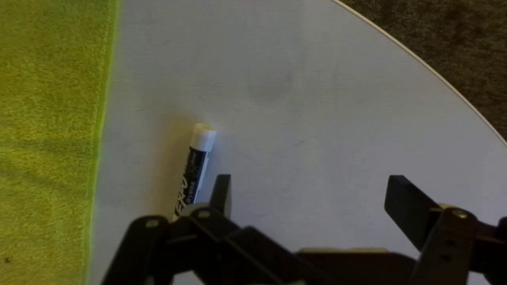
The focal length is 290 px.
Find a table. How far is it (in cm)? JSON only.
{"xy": [301, 78], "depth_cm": 23.2}
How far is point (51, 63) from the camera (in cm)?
23.4
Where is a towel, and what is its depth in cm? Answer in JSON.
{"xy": [47, 138], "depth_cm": 25.0}
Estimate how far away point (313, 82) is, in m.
0.23
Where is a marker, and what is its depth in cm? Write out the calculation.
Position in the image: (194, 172)
Opposite edges: (184, 170), (204, 174)
Size in pixels = sqrt((204 - 184)^2 + (174 - 170)^2) = 20 px
Actual size ≈ 1.7 cm
Depth = focal length * actual size / size in pixels = 290 * 1.7 / 20 = 24.6 cm
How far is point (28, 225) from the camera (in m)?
0.28
